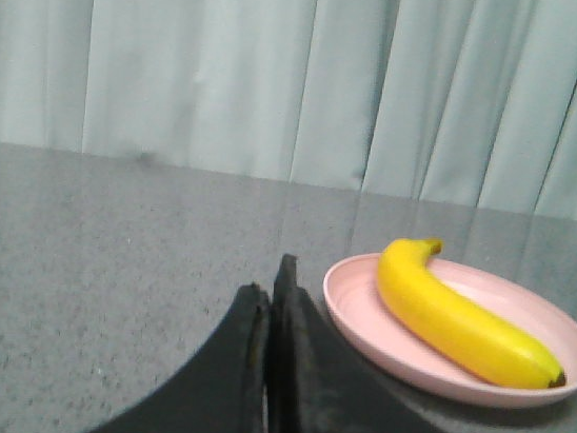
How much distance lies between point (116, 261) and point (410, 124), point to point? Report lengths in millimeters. 501
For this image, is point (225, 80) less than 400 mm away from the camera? no
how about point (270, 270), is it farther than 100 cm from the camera no
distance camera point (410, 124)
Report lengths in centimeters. 78
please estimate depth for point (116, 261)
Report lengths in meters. 0.45
